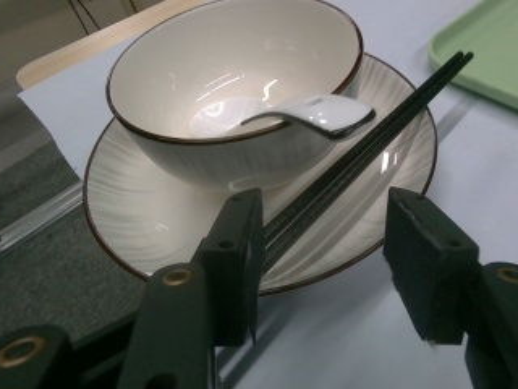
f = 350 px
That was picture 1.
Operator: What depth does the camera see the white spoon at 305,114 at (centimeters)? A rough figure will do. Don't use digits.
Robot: eleven centimetres
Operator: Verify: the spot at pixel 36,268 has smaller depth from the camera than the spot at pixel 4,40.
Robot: yes
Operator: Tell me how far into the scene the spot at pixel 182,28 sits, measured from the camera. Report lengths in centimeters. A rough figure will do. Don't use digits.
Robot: twenty centimetres
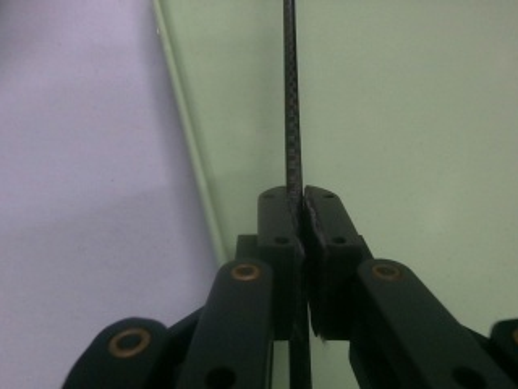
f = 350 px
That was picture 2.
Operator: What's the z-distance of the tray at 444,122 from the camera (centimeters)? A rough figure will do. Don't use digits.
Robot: eighteen centimetres
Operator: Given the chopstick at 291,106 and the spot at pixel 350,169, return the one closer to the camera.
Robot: the chopstick at 291,106
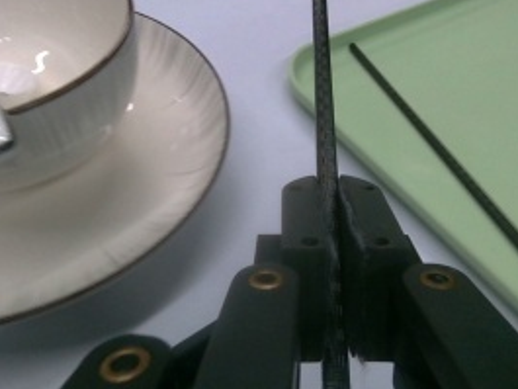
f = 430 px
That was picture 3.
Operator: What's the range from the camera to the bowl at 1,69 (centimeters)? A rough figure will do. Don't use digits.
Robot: nineteen centimetres
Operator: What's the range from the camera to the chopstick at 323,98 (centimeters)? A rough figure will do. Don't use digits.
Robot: twelve centimetres
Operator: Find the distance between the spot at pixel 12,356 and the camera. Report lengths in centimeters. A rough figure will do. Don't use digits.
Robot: sixteen centimetres
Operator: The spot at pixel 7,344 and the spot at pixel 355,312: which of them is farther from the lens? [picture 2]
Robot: the spot at pixel 7,344
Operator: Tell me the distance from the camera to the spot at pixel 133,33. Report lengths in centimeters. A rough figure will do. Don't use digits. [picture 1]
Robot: forty-one centimetres
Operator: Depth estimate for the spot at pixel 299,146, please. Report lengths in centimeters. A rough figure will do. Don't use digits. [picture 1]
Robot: fourteen centimetres
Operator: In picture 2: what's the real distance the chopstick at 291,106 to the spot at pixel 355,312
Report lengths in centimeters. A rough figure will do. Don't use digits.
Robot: seven centimetres
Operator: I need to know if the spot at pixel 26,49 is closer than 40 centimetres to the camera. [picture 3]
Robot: yes
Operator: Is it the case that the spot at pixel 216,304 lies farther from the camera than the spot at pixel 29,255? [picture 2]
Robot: no
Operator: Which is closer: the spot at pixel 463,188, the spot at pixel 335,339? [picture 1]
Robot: the spot at pixel 335,339
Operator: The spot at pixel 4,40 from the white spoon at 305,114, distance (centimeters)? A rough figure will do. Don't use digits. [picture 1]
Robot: one hundred fifty centimetres
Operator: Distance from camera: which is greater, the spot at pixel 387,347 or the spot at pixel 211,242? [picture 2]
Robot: the spot at pixel 211,242
